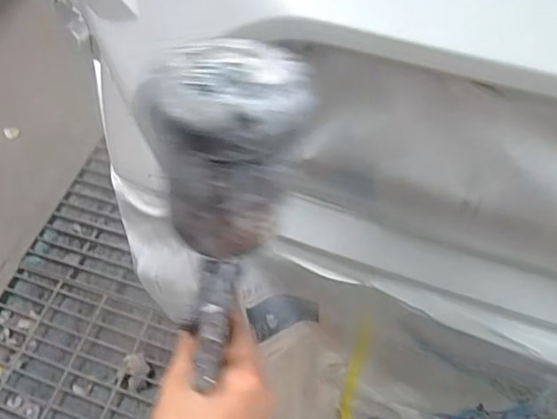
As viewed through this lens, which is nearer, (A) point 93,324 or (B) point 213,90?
(B) point 213,90

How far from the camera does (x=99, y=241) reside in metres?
1.26

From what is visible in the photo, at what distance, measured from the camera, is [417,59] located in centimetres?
31.3

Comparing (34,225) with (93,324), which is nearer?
(93,324)

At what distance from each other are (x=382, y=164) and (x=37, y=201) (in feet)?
3.84

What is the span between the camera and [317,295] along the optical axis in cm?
57.7

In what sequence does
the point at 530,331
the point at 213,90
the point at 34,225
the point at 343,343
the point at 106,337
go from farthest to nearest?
the point at 34,225 > the point at 106,337 > the point at 343,343 > the point at 530,331 > the point at 213,90

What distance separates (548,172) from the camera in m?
0.34

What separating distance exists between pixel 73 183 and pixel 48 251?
0.20 m

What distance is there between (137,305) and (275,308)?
2.130ft

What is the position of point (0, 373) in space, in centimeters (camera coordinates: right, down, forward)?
(-60.3, 35.5, 111.2)

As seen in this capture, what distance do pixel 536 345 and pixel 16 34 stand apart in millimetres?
1566

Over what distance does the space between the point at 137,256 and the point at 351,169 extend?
19.41 inches

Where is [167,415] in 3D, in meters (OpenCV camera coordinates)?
(-0.076, 0.140, 0.349)

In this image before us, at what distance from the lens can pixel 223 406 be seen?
342 millimetres

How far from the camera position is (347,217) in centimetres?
48.4

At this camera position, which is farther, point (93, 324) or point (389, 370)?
point (93, 324)

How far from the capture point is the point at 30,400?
108.5 centimetres

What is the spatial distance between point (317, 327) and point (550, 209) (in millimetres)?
356

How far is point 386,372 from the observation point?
0.65 m

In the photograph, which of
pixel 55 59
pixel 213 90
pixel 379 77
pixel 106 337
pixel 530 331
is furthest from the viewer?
pixel 55 59

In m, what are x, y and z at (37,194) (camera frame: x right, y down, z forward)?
(-0.630, -0.038, 1.342)

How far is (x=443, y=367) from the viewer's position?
574 millimetres
